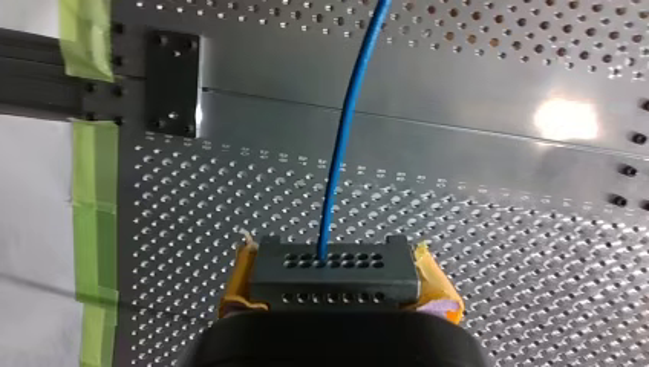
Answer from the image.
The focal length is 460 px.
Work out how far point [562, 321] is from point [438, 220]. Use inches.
6.7 in
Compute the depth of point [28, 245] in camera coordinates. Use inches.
20.8 in
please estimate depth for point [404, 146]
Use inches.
17.7 in
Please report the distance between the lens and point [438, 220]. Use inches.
18.3 in
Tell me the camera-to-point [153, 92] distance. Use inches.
18.1 in
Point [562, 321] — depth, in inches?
18.9 in
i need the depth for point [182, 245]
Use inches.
19.9 in
